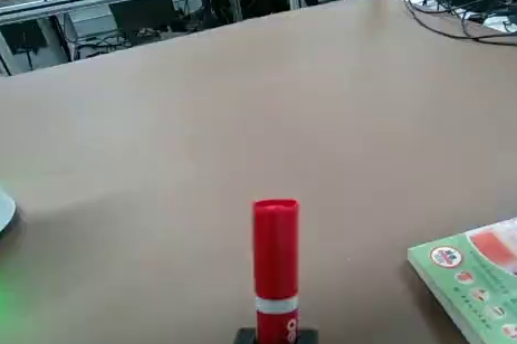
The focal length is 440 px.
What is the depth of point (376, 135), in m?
0.61
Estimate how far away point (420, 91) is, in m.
0.71
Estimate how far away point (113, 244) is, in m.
0.48
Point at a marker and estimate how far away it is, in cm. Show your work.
Location: (274, 215)
Edges: (256, 292), (296, 292)
Apparent size = 296 - 256 = 40 px
Real size ~ 1.3 cm
Distance from the camera = focal length * real size / apparent size = 440 * 1.3 / 40 = 14.3 cm
